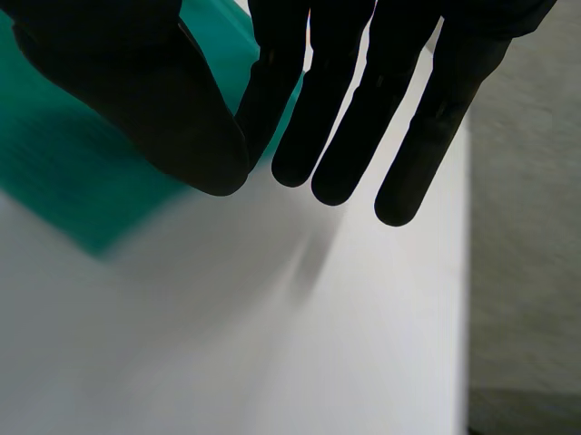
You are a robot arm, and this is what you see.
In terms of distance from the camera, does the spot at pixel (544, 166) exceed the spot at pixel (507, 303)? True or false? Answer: false
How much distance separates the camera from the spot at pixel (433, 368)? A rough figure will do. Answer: about 22 centimetres
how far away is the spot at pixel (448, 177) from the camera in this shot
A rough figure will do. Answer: about 36 centimetres
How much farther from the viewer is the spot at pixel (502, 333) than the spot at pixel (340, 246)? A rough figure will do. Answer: about 71 centimetres
